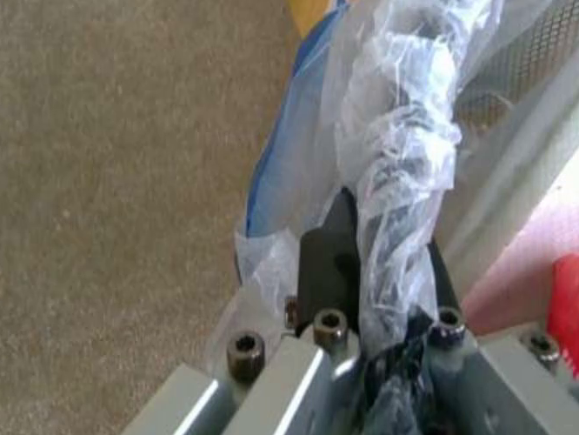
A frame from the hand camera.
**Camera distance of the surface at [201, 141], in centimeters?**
Approximately 52.4 centimeters

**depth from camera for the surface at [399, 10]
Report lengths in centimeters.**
Approximately 10.5 centimeters

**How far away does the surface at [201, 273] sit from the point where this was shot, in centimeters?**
Approximately 46.9 centimeters

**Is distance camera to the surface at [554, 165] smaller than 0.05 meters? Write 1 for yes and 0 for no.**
0

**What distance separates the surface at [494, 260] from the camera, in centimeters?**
Approximately 13.0 centimeters

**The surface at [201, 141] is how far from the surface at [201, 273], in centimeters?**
Approximately 12.8 centimeters

